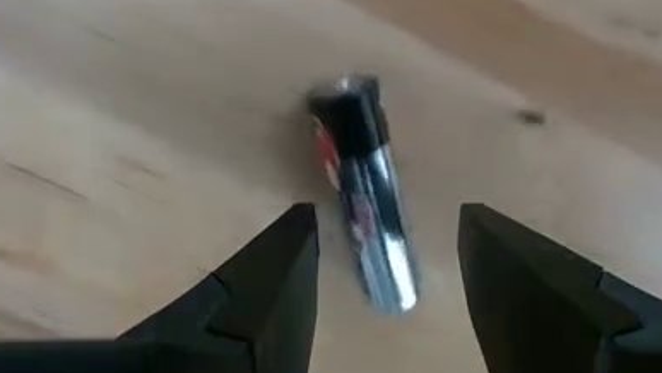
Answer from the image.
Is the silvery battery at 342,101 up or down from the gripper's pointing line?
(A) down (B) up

(B)

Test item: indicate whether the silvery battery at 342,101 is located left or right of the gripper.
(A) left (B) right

(A)

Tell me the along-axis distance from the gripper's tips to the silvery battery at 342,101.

1.0 centimeters

